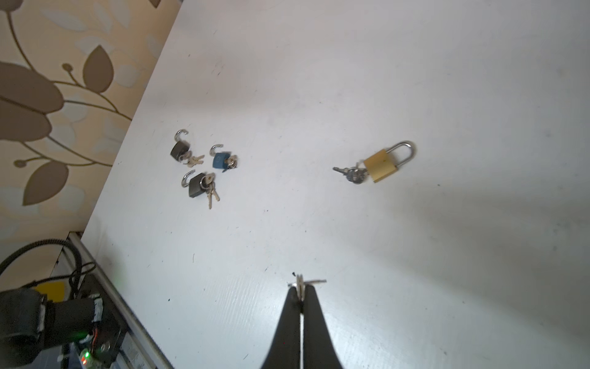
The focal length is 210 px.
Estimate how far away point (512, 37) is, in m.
0.190
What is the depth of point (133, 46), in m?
0.592
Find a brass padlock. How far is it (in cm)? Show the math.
Location: (379, 165)
Edges: (368, 172), (413, 146)
Size in the image = √((413 - 368)² + (172 - 146)²) = 52 px
True size ≈ 5.0 cm
Distance from the camera = focal length × true size / size in the image = 210 × 5.0 / 52 = 20.2 cm
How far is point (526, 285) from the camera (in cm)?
14.6
